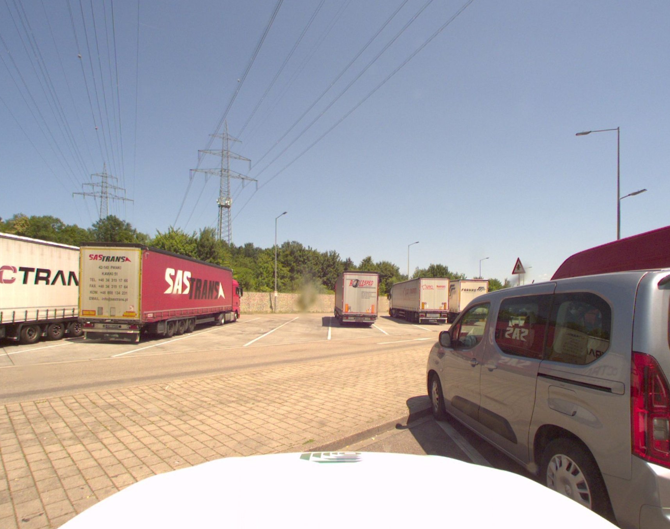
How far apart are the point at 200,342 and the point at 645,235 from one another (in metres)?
15.5

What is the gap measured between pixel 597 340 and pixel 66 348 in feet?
54.0

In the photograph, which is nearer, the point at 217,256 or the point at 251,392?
the point at 251,392

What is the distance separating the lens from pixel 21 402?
5181mm

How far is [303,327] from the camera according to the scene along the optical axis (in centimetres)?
2597

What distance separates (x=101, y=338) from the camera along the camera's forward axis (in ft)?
48.1

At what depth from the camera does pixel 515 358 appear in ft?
10.3

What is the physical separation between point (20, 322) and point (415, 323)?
91.9 ft

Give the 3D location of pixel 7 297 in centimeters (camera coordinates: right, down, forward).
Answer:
(-1171, 117, 1311)

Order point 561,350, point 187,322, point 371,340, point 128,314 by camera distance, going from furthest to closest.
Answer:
point 187,322 > point 371,340 > point 128,314 > point 561,350

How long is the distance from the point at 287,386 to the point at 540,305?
186 inches

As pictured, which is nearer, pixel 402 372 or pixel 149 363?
pixel 402 372

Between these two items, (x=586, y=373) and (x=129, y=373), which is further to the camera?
(x=129, y=373)

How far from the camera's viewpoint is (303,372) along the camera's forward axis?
790 cm

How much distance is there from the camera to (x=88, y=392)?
5815 mm

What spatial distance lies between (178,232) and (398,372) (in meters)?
41.8

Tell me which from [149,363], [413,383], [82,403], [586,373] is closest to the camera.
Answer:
[586,373]

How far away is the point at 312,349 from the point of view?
14.0m

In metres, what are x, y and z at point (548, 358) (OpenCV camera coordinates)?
(1.57, 0.69, 2.77)

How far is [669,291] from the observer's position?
2157mm

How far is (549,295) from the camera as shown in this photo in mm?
2862

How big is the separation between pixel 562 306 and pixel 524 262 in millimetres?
15496

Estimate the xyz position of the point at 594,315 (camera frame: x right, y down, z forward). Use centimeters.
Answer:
(168, 33, 247)
